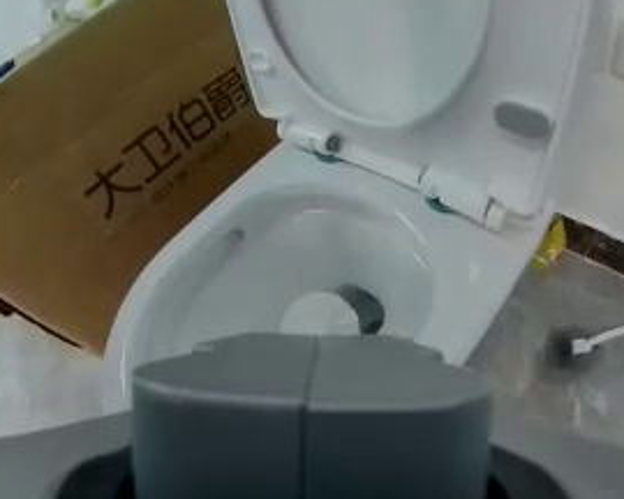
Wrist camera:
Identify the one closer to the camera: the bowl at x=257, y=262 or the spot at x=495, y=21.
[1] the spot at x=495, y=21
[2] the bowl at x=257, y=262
1
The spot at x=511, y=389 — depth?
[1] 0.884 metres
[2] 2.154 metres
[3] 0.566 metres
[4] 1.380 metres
3
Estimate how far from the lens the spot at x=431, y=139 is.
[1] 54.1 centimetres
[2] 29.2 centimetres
2
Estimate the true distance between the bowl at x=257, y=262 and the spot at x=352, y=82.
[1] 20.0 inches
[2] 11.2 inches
2
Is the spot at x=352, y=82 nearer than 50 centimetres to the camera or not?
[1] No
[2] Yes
2
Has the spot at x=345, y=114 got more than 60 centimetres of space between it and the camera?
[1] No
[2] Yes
1
